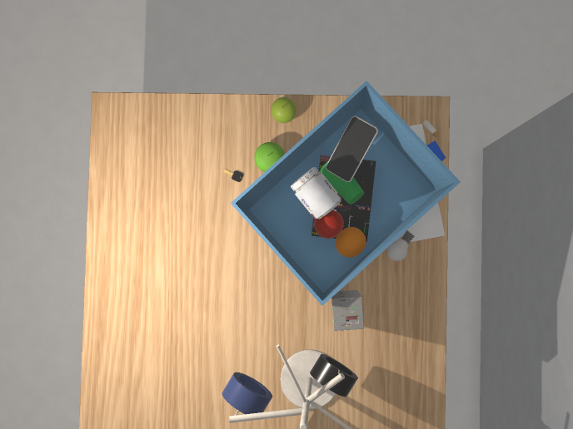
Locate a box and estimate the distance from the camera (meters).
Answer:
(347,310), 1.275 meters

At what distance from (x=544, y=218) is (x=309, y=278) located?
27.47 inches

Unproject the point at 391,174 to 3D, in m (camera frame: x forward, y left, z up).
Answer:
(1.470, -0.265, 0.102)

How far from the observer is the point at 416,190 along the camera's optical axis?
1.46m

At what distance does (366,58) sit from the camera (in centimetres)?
233.2

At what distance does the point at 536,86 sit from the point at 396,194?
117.0 centimetres

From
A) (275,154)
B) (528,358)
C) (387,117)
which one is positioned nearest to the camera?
(387,117)

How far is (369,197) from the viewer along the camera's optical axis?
145.3 centimetres

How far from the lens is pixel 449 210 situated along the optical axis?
227.6cm

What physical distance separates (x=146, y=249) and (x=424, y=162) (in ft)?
2.39

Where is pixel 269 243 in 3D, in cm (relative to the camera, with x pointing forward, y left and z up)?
(126.5, 3.7, -6.2)

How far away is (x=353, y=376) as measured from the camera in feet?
4.31

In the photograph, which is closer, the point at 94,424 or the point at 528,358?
the point at 94,424

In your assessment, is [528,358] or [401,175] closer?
[401,175]

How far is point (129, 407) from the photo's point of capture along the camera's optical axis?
1.49 m

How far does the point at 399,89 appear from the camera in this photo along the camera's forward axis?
231.6cm

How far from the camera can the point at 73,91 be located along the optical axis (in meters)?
2.41

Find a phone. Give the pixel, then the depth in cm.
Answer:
(351,149), 136.1 cm

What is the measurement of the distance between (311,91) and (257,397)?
1.43 meters
